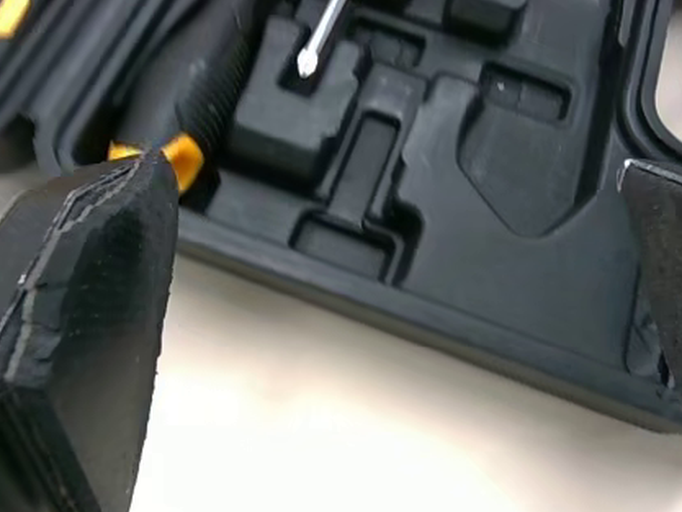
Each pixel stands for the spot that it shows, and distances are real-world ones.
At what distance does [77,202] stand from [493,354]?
0.11 m

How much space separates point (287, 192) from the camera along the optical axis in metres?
0.18

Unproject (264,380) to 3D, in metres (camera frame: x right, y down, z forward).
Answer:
(-0.021, 0.034, 0.180)

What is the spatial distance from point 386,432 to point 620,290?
0.07 meters

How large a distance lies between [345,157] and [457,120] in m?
0.03

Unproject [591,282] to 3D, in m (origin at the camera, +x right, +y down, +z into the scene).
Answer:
(0.066, 0.007, 0.167)

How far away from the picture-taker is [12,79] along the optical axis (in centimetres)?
15.7

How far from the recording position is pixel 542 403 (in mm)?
175

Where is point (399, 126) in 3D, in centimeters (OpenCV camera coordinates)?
(1.7, -3.7, 18.4)

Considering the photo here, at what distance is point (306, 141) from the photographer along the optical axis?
0.17 m

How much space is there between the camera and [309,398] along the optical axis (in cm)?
17.8

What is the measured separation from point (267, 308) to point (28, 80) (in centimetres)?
8.6

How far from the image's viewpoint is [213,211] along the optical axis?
172 millimetres

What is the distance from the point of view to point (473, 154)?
18.7 cm

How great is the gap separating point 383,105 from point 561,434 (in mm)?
103

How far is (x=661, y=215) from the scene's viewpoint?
0.09m

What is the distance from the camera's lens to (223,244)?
15.9 cm

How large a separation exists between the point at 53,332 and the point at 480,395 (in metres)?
0.14
